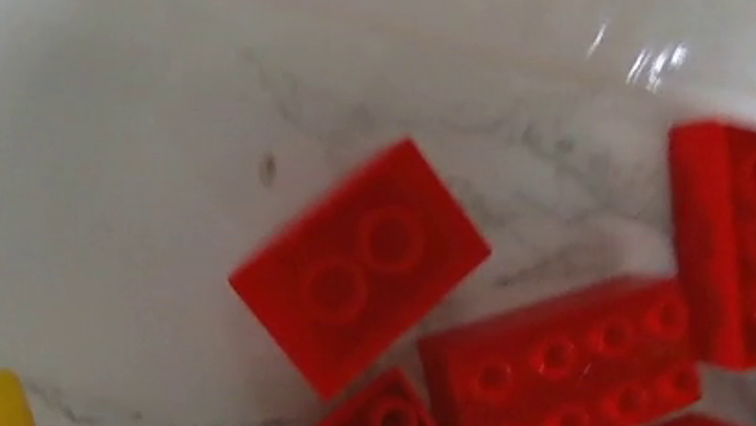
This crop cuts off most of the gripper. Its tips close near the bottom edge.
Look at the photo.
Work out how far left or right the red lego located at <386, 244> is from the claw. In mm, please. Roughly is fine. left 2 mm
How much does the wrist need to advance for the fingertips to be even with the red lego located at <386, 244>? In mm, please. Roughly is fine. 57 mm
